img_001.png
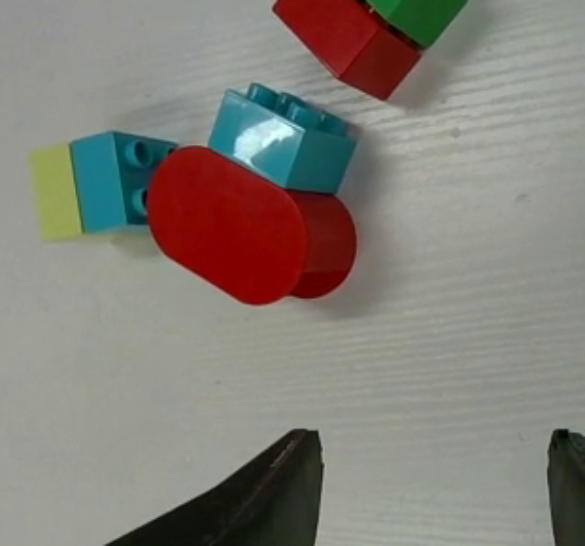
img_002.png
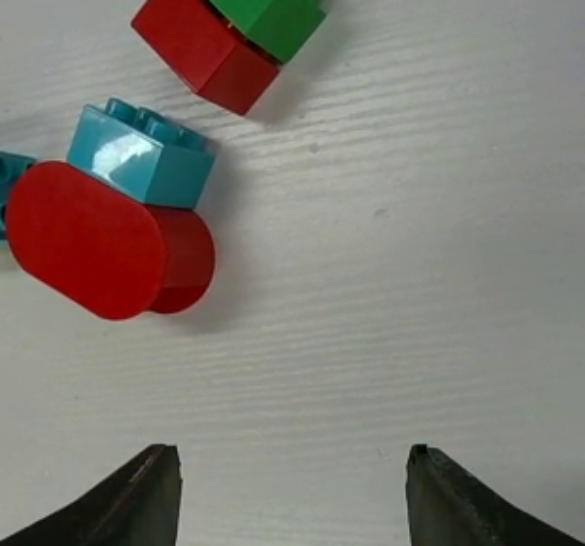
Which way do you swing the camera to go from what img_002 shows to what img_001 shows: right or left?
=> left
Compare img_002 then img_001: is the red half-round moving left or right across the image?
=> right
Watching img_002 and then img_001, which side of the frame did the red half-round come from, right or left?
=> left
